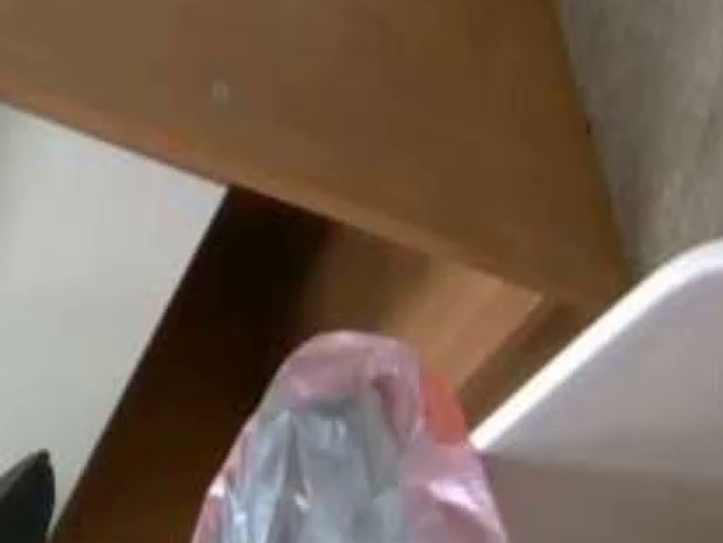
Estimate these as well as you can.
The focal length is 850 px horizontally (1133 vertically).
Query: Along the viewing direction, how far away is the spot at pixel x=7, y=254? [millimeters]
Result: 422 millimeters
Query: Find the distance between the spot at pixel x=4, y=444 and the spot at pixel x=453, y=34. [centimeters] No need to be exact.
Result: 35 centimeters
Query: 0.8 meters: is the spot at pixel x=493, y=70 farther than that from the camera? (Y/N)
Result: N
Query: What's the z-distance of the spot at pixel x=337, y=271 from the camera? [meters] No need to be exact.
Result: 0.75 meters
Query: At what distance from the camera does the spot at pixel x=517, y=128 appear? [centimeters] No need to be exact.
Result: 56 centimeters
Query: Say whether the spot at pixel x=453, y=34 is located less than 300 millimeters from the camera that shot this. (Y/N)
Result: N
